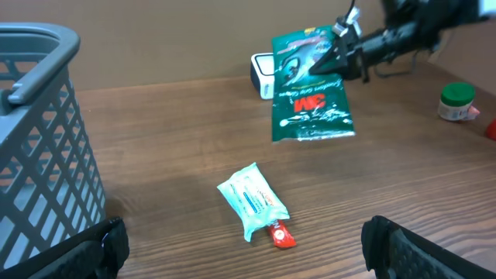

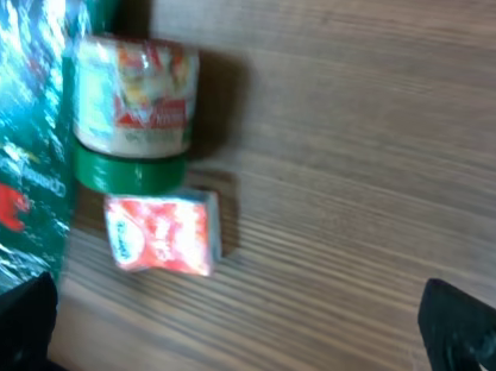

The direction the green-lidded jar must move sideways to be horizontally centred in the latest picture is right.
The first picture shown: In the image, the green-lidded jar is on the right.
